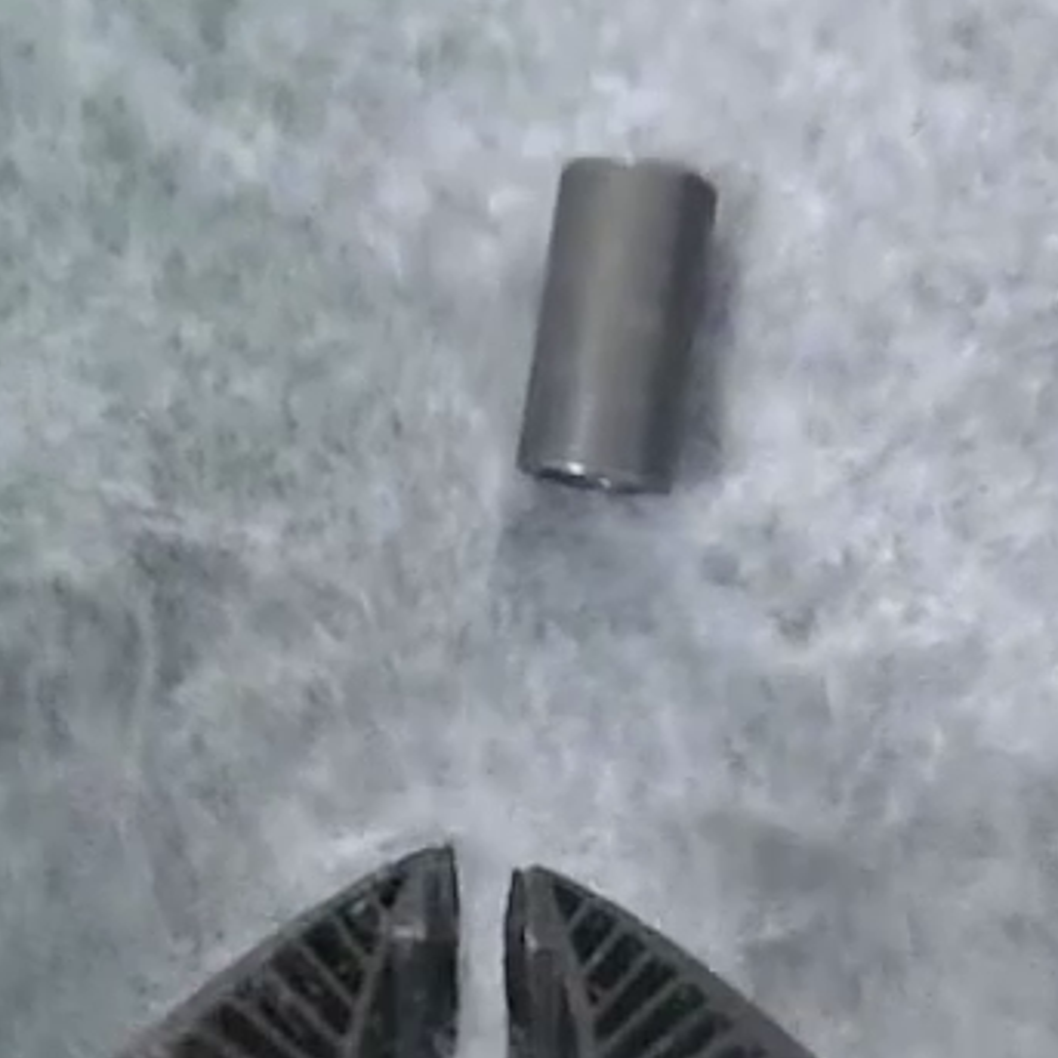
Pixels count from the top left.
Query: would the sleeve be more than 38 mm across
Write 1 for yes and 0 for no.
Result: 0
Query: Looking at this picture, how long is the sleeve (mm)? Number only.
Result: 37
